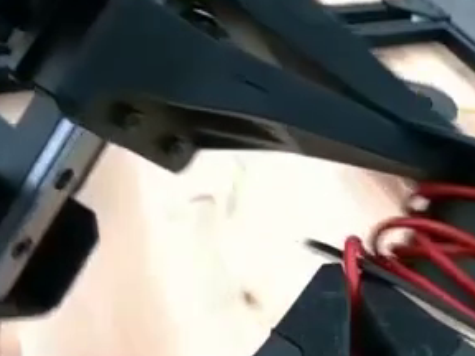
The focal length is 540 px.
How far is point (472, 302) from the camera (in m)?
0.11
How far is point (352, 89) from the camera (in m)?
0.11
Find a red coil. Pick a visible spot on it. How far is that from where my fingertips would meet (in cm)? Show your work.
Where the fingertips would meet: at (353, 290), depth ≈ 10.9 cm
Red coil: at (439, 243), depth ≈ 11.4 cm
Forward = object depth − fingertip depth = 11.4 − 10.9 = 0.5 cm
Right of the fingertips ≈ 1.9 cm
Down from the fingertips ≈ -0.9 cm
Straight-line distance = √(forward² + right² + down²) = √(0.5² + 1.9² + (-0.9)²) = 2.2 cm
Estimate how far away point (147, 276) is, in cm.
33.3
